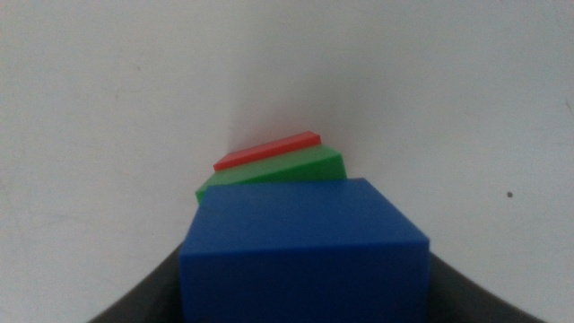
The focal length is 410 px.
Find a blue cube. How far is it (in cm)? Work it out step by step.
Position in the image: (305, 248)
Edge pixels: (180, 250), (429, 250)
Size in the image = 429 - 180 = 249 px
True size ≈ 5.9 cm
Distance from the camera = focal length × true size / size in the image = 410 × 5.9 / 249 = 9.7 cm
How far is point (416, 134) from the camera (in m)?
0.238
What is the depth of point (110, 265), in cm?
23.8
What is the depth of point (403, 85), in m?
0.235
